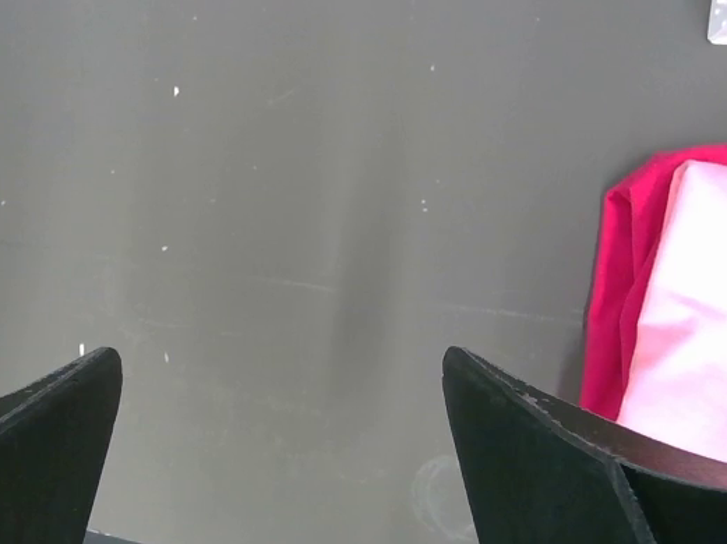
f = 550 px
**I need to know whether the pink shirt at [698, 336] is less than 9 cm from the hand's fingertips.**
No.

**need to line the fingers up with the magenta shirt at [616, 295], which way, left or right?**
Right.

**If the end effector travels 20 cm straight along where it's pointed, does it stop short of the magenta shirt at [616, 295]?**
No.

